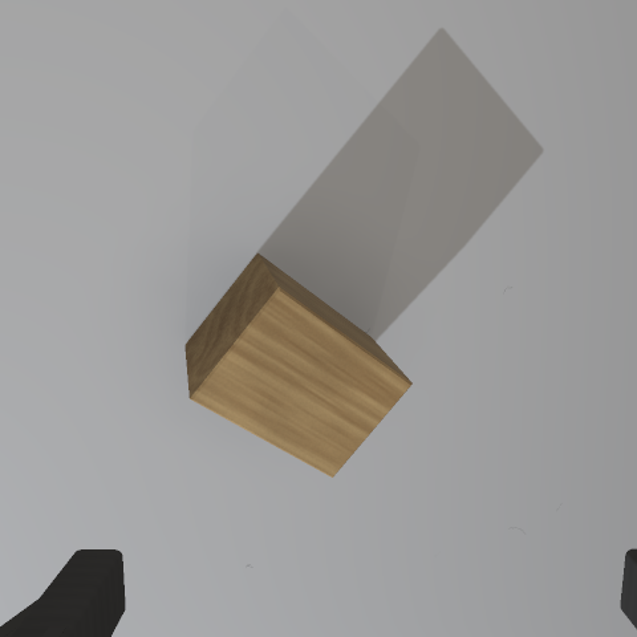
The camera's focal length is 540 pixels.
gripper advance to level with the spot at pixel (427,623) = 16.9 cm.
planar TCP move to the block = 2.0 cm to the left, then 2.4 cm up.
gap fingertips the spot at pixel (57,171) = 14.8 cm.
Image vertical correction to aim the gripper at the spot at pixel (427,623) = Down.
the spot at pixel (427,623) lateral position vs fingertips = 4.5 cm to the right.
the block forward distance from tips along the tool axis = 6.9 cm.
